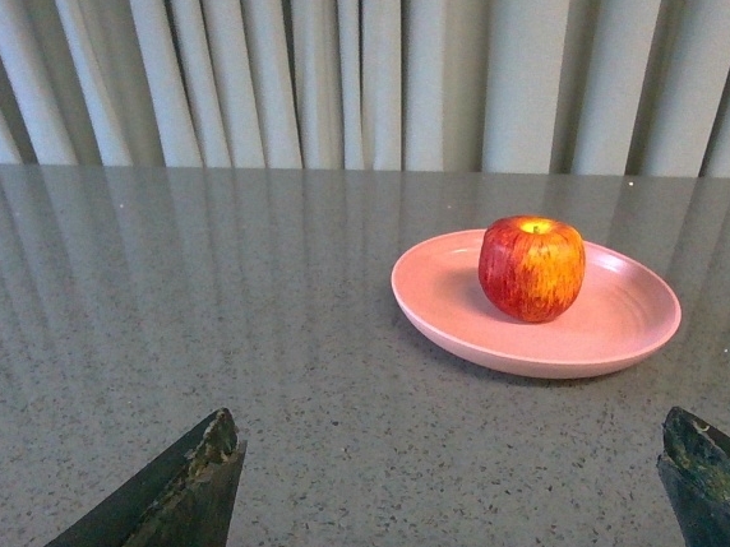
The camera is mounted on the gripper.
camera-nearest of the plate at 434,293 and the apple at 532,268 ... the apple
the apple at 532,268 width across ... 6.9 cm
